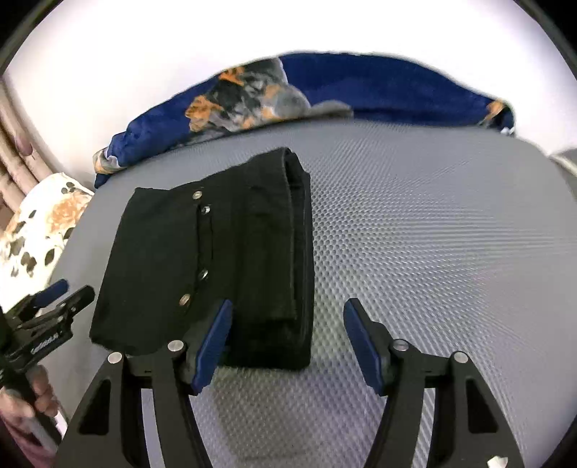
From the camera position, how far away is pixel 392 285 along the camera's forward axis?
0.163 meters

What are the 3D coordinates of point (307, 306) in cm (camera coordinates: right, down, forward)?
(1.4, 4.3, 15.3)

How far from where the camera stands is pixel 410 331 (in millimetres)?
140

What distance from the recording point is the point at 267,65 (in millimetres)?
272

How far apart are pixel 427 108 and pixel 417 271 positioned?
10.97 inches

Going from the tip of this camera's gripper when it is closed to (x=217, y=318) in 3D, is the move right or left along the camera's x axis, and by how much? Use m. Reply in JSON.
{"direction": "left", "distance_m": 0.033}

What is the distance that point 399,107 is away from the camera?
0.266 m

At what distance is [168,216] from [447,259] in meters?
0.286

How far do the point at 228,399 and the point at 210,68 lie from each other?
1.719 feet

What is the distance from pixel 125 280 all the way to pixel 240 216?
0.515 ft

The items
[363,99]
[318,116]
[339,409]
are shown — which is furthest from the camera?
[318,116]

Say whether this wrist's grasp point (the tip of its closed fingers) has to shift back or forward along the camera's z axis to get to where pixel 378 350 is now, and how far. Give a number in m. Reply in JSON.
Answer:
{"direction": "back", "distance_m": 0.056}

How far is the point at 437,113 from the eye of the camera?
253mm

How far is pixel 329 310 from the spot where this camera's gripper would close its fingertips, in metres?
0.049

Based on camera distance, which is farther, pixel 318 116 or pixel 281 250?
pixel 318 116

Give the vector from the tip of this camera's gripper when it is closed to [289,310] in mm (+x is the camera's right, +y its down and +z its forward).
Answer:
(0, 5, 9)

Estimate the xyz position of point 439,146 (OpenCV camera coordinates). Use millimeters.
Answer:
(219, -142, 243)

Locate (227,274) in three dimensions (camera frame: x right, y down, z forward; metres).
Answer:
(-0.046, 0.023, 0.166)

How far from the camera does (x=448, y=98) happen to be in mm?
235

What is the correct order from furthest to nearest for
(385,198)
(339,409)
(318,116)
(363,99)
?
(318,116), (363,99), (385,198), (339,409)

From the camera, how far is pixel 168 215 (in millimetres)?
225

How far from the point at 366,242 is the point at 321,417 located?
0.489 ft

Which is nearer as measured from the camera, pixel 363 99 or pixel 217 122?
pixel 363 99

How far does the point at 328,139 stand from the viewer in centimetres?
29.2

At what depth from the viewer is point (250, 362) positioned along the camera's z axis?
14.7 centimetres

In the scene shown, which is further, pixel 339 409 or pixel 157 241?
pixel 157 241

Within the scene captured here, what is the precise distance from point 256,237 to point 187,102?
1.104ft
